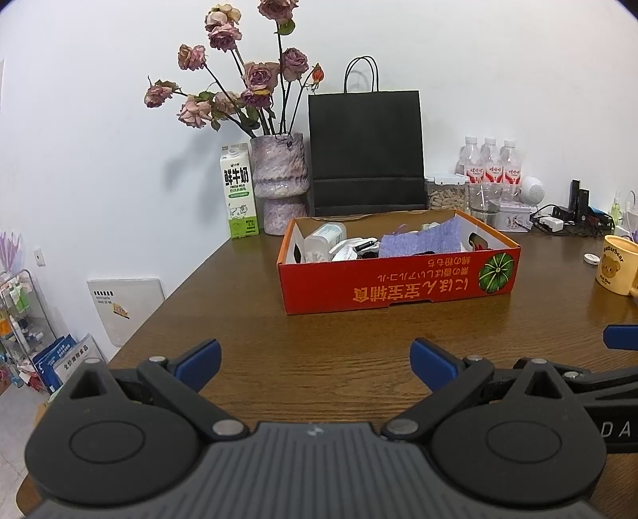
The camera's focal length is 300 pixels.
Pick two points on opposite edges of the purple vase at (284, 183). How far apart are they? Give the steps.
True span ≈ 12.8 cm
Opposite edges: (254, 187), (308, 180)
Apparent span = √((308 − 254)² + (187 − 180)²) = 54 px
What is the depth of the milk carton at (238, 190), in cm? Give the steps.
True span ≈ 7.1 cm
Opposite edges: (224, 192), (253, 188)
Apparent span = √((253 − 224)² + (192 − 188)²) = 29 px
Depth = focal length × true span / apparent span = 300 × 7.1 / 29 = 73.4 cm
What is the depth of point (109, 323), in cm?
105.7
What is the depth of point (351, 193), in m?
0.657
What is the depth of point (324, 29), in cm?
59.4
